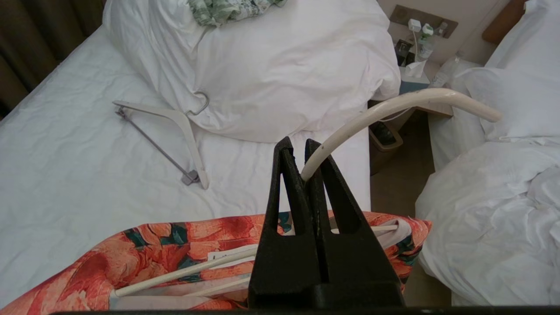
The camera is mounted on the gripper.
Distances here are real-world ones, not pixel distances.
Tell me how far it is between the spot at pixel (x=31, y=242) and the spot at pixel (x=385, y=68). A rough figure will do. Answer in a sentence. The distance of the spot at pixel (x=31, y=242) from the spot at pixel (x=385, y=68) is about 1.18 m.
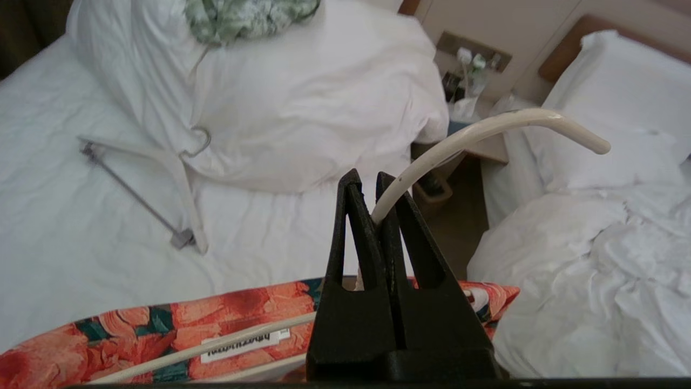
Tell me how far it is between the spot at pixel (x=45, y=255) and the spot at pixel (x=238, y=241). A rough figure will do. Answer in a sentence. The distance of the spot at pixel (x=45, y=255) from the spot at pixel (x=238, y=241) is about 0.38 m.
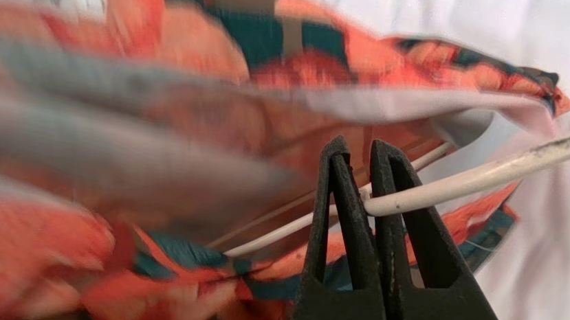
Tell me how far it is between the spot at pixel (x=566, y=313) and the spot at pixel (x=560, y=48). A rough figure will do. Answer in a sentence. The distance of the spot at pixel (x=566, y=313) from the spot at pixel (x=560, y=48) is about 0.21 m.
